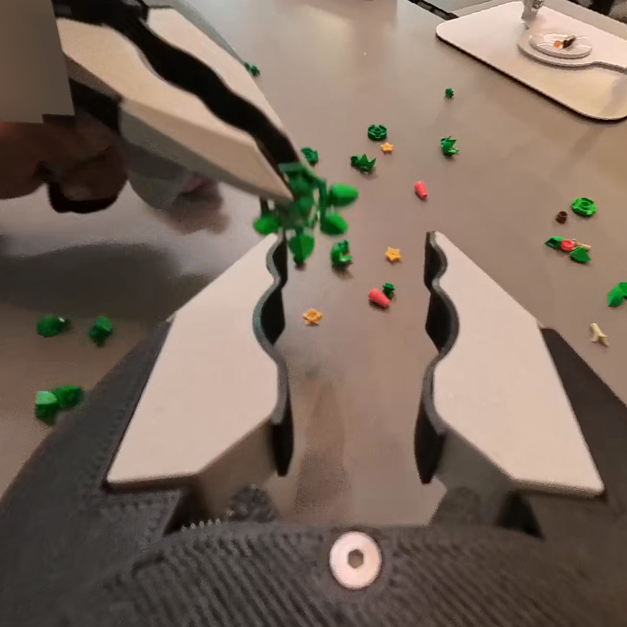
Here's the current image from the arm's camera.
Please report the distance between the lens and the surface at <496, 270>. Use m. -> 0.243 m
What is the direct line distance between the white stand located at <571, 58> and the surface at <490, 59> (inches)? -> 3.1 in
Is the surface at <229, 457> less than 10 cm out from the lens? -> Yes
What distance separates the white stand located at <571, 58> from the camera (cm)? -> 36.3 cm
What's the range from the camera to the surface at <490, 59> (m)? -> 0.375 m
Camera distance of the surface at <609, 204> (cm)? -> 26.7 cm
